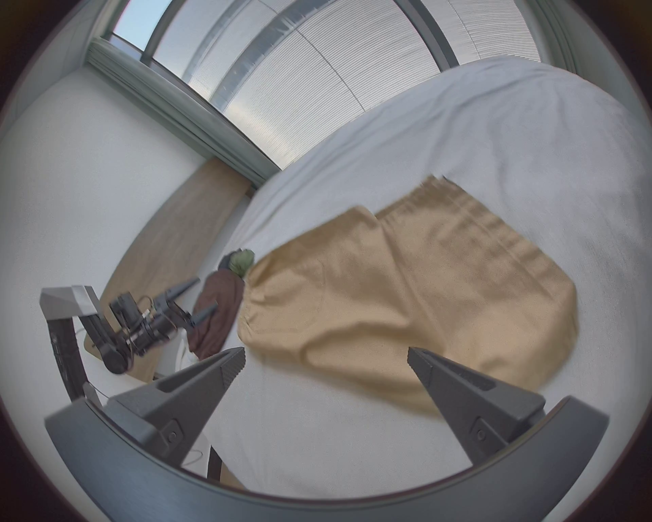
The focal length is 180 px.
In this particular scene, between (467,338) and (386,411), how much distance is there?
0.340 ft

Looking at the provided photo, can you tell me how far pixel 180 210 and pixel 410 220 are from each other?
1.238m

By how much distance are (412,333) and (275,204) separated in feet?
2.390

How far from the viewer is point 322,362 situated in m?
0.171

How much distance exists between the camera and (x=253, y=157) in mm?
1147

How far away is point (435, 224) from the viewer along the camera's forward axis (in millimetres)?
202

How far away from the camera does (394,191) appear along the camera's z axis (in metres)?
0.284

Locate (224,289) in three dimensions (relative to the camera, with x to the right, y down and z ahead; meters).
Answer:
(-0.316, 0.090, 0.507)

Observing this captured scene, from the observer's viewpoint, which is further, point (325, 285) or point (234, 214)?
point (234, 214)

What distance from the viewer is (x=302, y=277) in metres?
0.299

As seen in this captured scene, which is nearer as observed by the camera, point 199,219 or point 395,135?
point 395,135

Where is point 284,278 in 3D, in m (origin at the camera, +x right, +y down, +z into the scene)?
(-0.076, 0.033, 0.320)

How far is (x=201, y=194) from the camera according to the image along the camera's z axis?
1.009m

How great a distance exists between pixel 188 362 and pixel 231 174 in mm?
1292

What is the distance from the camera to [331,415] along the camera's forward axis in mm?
164

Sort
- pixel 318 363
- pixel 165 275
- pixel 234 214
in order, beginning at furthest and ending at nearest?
pixel 234 214, pixel 165 275, pixel 318 363

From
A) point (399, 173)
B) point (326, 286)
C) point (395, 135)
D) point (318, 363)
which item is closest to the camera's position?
point (318, 363)

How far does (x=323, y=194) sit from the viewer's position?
0.467 meters

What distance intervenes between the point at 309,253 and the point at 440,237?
20.0 centimetres

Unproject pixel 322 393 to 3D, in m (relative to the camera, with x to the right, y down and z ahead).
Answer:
(-0.004, 0.165, 0.189)

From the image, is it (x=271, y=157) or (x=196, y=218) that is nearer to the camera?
(x=196, y=218)

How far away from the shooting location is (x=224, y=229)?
3.647 ft

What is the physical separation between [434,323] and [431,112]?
0.541 metres
